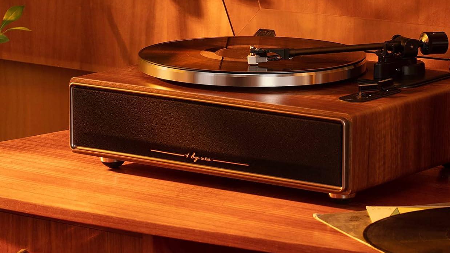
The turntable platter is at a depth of 1.7 m.
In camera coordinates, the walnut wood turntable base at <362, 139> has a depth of 1.6 m.
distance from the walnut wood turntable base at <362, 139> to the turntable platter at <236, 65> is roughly 0.2 m
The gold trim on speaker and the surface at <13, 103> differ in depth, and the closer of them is the gold trim on speaker.
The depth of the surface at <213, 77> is 1.6 m.
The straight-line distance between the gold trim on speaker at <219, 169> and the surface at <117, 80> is 0.2 m.
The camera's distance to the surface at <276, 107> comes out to 1.6 m.
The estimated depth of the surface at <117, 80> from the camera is 1.7 m.
